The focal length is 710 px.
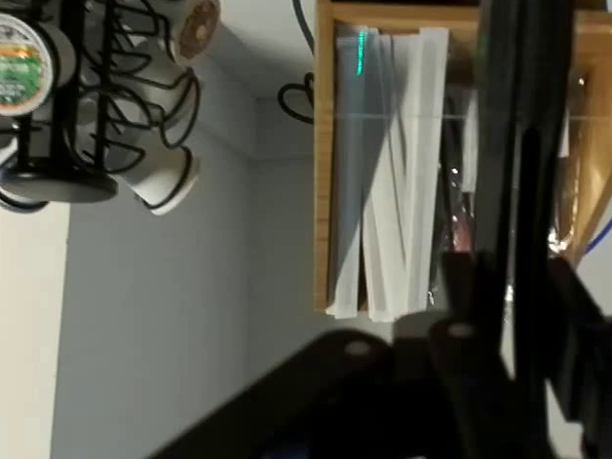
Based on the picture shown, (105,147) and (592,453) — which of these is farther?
(105,147)

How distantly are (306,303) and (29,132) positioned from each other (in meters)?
0.733

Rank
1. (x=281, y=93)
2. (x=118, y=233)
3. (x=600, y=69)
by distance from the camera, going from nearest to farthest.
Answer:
(x=600, y=69)
(x=118, y=233)
(x=281, y=93)

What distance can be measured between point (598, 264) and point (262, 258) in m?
0.524

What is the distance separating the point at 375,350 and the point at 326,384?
1.3 cm

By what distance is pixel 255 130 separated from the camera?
47.69 inches

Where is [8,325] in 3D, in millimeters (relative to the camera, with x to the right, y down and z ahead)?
(-305, 99, 773)

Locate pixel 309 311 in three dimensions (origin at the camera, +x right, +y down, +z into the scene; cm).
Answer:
(0.7, 12.7, 111.7)

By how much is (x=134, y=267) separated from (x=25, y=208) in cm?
35.8

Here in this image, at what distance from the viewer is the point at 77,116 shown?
435 mm

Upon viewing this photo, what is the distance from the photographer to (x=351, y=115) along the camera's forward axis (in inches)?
15.22

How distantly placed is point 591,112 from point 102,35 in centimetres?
29.8

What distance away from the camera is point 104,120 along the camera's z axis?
0.446m

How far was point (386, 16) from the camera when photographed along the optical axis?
35.8 centimetres

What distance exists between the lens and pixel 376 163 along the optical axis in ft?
1.339

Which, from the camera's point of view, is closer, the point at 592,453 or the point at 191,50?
the point at 592,453

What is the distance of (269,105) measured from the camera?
1.209 metres

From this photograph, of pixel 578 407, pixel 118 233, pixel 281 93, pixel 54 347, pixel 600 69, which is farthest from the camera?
pixel 281 93

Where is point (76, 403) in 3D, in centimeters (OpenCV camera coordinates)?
(-23.1, 17.8, 75.5)

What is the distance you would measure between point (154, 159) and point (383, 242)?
6.11 inches

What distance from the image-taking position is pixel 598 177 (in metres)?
0.397

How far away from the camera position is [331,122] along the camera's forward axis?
357 millimetres

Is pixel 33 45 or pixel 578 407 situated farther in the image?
pixel 33 45
